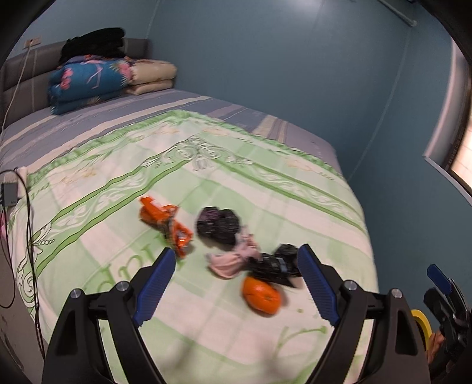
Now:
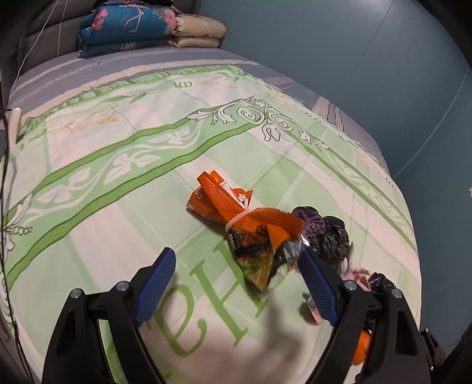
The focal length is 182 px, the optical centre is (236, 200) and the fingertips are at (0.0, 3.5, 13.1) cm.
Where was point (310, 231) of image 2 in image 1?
[205, 219]
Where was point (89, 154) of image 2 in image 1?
[83, 197]
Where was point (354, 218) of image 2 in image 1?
[268, 210]
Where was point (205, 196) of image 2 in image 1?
[146, 210]
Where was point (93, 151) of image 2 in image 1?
[85, 196]
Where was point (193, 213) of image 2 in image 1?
[144, 221]
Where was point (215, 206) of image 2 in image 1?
[151, 214]
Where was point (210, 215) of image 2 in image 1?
[151, 221]
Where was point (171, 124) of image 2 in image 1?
[130, 172]
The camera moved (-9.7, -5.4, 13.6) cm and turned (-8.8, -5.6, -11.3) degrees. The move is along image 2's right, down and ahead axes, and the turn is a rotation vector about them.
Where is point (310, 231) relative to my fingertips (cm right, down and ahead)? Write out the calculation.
Match in image 1: (205, 219)
Lens distortion: too large to triangulate
Depth by eye ~ 17.2 cm
Right of the camera ~ 7.6 cm
Down from the camera ~ 3.2 cm
Offset = (right, down, depth) - fingertips = (7.6, 3.2, 17.2) - (0.0, 3.5, 13.1) = (7.6, -0.3, 4.1) cm
Would the fingertips close on that exact spot? no
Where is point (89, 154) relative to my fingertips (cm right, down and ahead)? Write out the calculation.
Match in image 1: (83, 197)
Lens distortion: too large to triangulate
Depth by eye ~ 17.7 cm
Right of the camera ~ -19.5 cm
Down from the camera ~ -6.2 cm
Offset = (right, down, depth) - fingertips = (-19.5, -6.2, 17.7) - (0.0, 3.5, 13.1) = (-19.5, -9.7, 4.6) cm
Would the fingertips close on that exact spot? no
